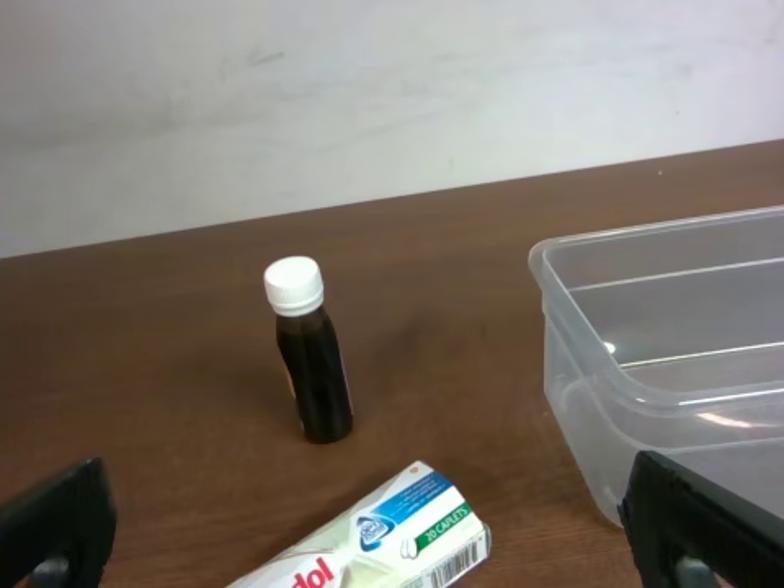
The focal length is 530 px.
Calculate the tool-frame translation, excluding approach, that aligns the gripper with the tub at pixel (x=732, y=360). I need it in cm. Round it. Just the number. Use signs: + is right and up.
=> [23, -11]
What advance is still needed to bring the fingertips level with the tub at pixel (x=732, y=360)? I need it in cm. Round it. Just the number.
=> 22
